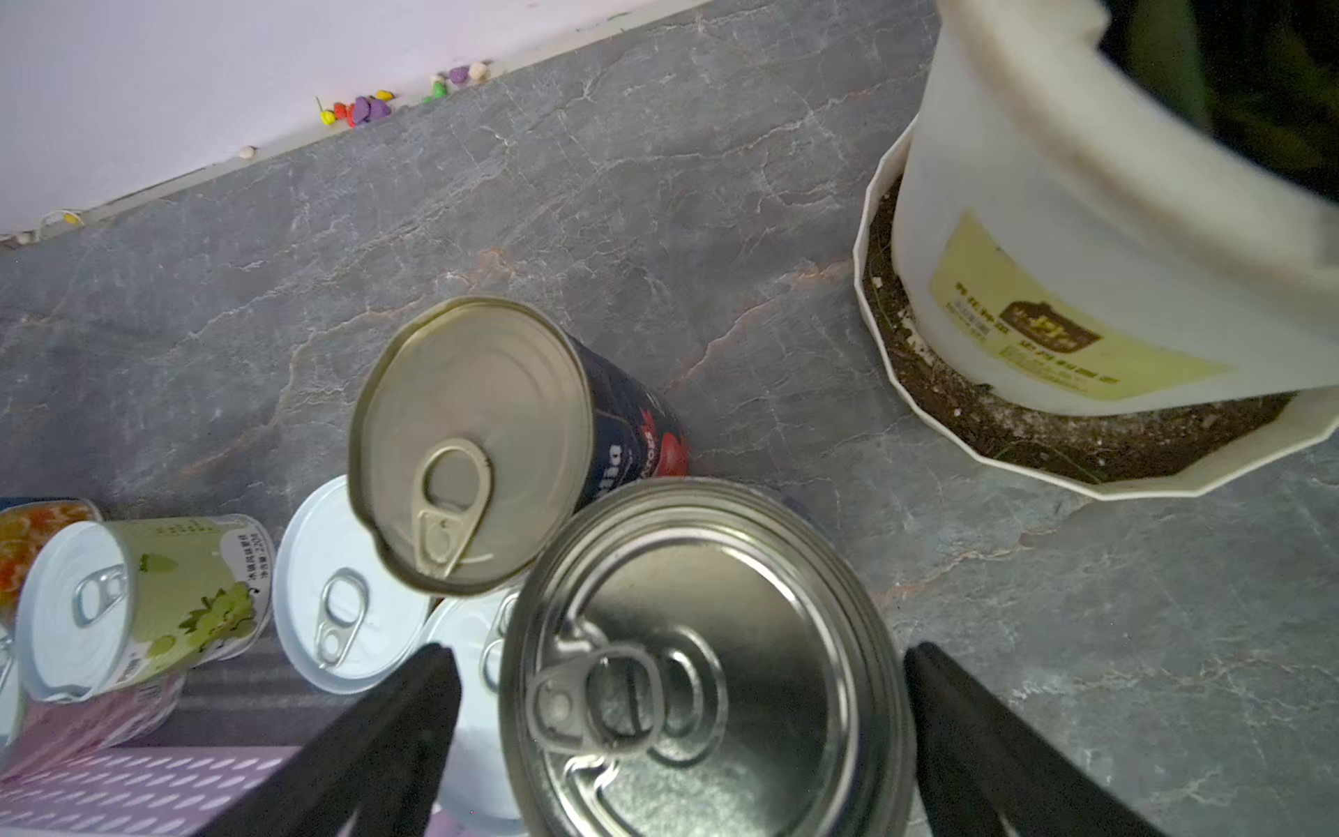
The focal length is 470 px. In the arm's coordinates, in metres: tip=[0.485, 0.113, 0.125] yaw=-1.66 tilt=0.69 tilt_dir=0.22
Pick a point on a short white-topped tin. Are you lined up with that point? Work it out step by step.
Short white-topped tin: pixel (347, 586)
Where the gripper would land if it went straight down: (679, 668)
Gap right in the image ≈ -0.143 m
Gap up in the image ≈ 0.002 m
Image right, in the arm's axes = (cos(yaw), sin(yaw)) = (cos(-1.66), sin(-1.66)) = (-0.089, -0.996)
Image up, in the arm's axes = (-sin(yaw), cos(yaw)) = (0.996, -0.089)
Move = gap right · image right + gap up · image up = -0.143 · (-0.089, -0.996) + 0.002 · (0.996, -0.089) = (0.015, 0.142) m
New position = tip + move = (0.485, 0.113) + (0.015, 0.142) = (0.500, 0.255) m
Length of the move = √(0.015² + 0.142²) = 0.143 m
Lined up (within 0.02 m)? 0.143 ≥ 0.02, so no
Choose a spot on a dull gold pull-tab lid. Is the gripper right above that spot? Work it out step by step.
Dull gold pull-tab lid: pixel (471, 441)
Where the gripper would land if it went straight down: (679, 668)
Gap right in the image ≈ -0.056 m
Gap up in the image ≈ 0.046 m
Image right, in the arm's axes = (cos(yaw), sin(yaw)) = (cos(-1.66), sin(-1.66)) = (-0.089, -0.996)
Image up, in the arm's axes = (-sin(yaw), cos(yaw)) = (0.996, -0.089)
Move = gap right · image right + gap up · image up = -0.056 · (-0.089, -0.996) + 0.046 · (0.996, -0.089) = (0.051, 0.052) m
New position = tip + move = (0.485, 0.113) + (0.051, 0.052) = (0.536, 0.165) m
Length of the move = √(0.051² + 0.052²) = 0.073 m
Lined up (within 0.02 m)? 0.073 ≥ 0.02, so no
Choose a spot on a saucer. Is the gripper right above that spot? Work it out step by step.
Saucer: pixel (1102, 450)
Where the gripper would land if it went straight down: (679, 668)
Gap right in the image ≈ 0.134 m
Gap up in the image ≈ 0.050 m
Image right, in the arm's axes = (cos(yaw), sin(yaw)) = (cos(-1.66), sin(-1.66)) = (-0.089, -0.996)
Image up, in the arm's axes = (-sin(yaw), cos(yaw)) = (0.996, -0.089)
Move = gap right · image right + gap up · image up = 0.134 · (-0.089, -0.996) + 0.050 · (0.996, -0.089) = (0.038, -0.138) m
New position = tip + move = (0.485, 0.113) + (0.038, -0.138) = (0.523, -0.025) m
Length of the move = √(0.038² + (-0.138)²) = 0.143 m
Lined up (within 0.02 m)? 0.143 ≥ 0.02, so no
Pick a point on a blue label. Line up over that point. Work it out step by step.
Blue label: pixel (616, 436)
Where the gripper would land if it went straight down: (679, 668)
Gap right in the image ≈ -0.022 m
Gap up in the image ≈ 0.049 m
Image right, in the arm's axes = (cos(yaw), sin(yaw)) = (cos(-1.66), sin(-1.66)) = (-0.089, -0.996)
Image up, in the arm's axes = (-sin(yaw), cos(yaw)) = (0.996, -0.089)
Move = gap right · image right + gap up · image up = -0.022 · (-0.089, -0.996) + 0.049 · (0.996, -0.089) = (0.051, 0.018) m
New position = tip + move = (0.485, 0.113) + (0.051, 0.018) = (0.536, 0.131) m
Length of the move = √(0.051² + 0.018²) = 0.054 m
Lined up already (within 0.02 m)? 0.054 ≥ 0.02, so no
